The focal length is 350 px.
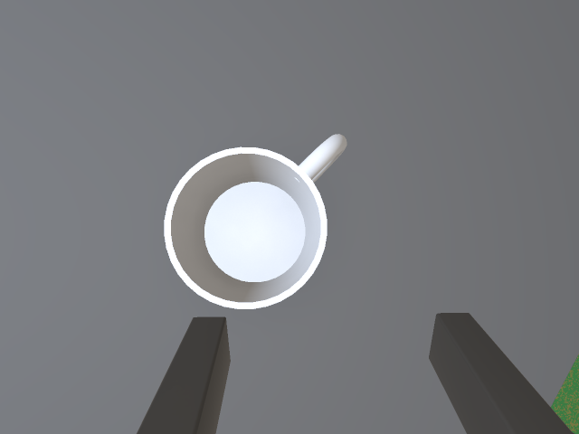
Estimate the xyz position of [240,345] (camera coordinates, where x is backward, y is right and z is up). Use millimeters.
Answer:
(-234, -33, -87)

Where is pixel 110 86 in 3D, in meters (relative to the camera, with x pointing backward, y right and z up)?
(-0.242, -0.125, 0.091)

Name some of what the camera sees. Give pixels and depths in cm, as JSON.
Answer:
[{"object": "mug", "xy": [249, 224], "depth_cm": 23.6}]

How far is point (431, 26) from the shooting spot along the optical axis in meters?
0.256

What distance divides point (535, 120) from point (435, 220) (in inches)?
4.20

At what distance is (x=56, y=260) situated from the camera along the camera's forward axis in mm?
232

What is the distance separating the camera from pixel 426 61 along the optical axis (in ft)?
0.835

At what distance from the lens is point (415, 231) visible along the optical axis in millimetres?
245

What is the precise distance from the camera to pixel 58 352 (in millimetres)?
228

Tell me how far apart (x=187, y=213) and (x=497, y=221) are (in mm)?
213

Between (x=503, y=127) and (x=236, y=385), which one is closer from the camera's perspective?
(x=236, y=385)

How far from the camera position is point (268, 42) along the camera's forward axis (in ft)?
0.819

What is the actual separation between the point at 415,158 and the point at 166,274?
0.632ft

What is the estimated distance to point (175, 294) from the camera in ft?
0.768

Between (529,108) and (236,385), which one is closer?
(236,385)

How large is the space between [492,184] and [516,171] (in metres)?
0.021

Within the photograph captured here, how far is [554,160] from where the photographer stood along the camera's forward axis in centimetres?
25.4
